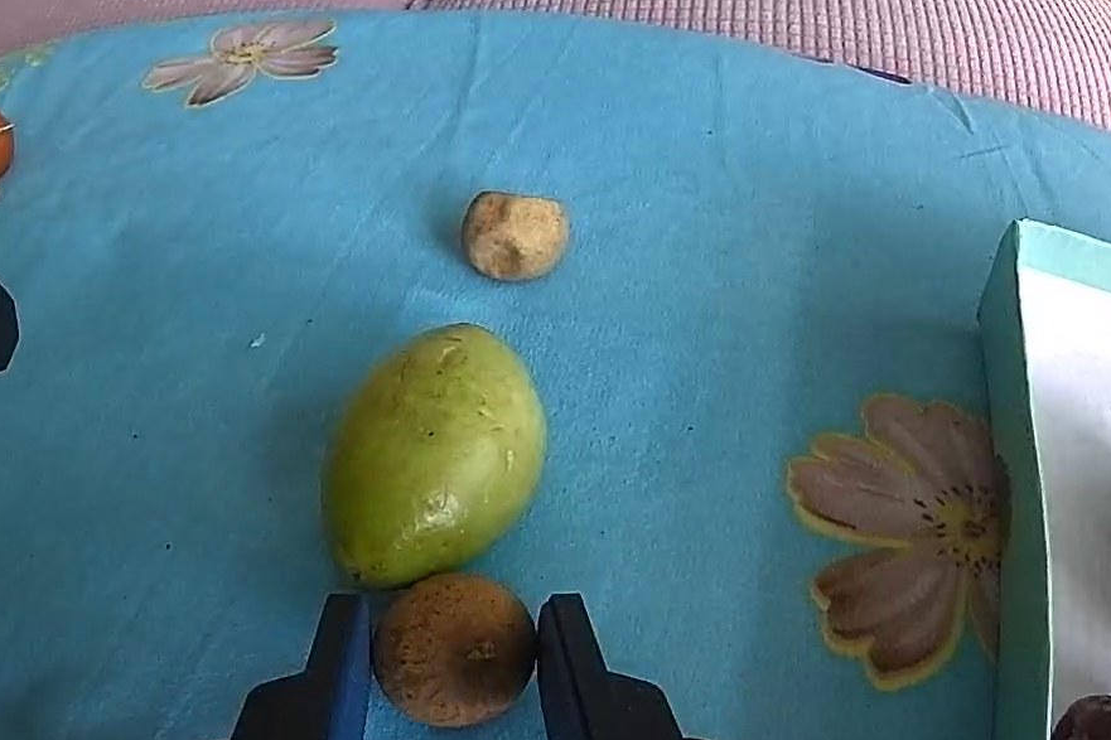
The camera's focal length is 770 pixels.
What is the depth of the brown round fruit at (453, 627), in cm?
12.7
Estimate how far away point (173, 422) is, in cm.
17.5
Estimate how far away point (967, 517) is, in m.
0.13
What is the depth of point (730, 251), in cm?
19.0
